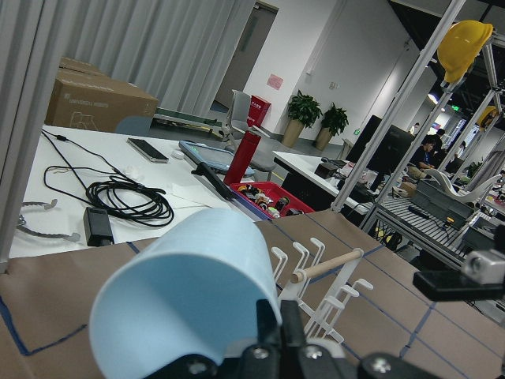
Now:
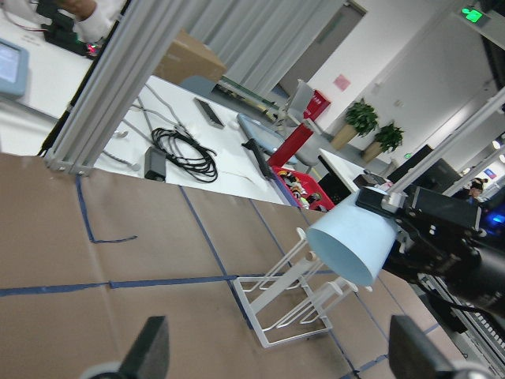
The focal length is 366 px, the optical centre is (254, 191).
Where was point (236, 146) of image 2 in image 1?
[186, 176]
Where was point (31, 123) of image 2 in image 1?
out of view
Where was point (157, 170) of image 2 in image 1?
[99, 232]
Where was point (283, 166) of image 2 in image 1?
[241, 181]
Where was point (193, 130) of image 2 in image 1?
[134, 174]
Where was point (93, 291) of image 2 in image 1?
out of view
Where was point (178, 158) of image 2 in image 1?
[123, 210]
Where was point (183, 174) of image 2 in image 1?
[133, 226]
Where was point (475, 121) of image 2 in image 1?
[413, 79]
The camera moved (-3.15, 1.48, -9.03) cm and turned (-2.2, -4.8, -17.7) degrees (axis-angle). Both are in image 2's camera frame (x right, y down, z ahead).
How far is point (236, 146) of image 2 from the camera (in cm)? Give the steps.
Match in image 1: (186, 176)
Lens distortion: small
Without the rotation = (186, 176) rotated by (2.2, 4.8, 17.7) degrees = (226, 147)
Disparity in x = 226 − 236 = -10 px
Pixels from centre = 226 − 254 = -28 px
Depth = (focal length × move right − pixels from centre × move ahead) ÷ disparity = (366 × (-3.15) − (-28) × (-9.03)) ÷ (-10) = (-1152.9 − 252.84) ÷ (-10) = -1405.74 ÷ (-10) = 140.6 cm
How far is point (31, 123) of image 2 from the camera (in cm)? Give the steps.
Match in image 1: out of view, so can't triangulate
Depth ≈ 74.0 cm
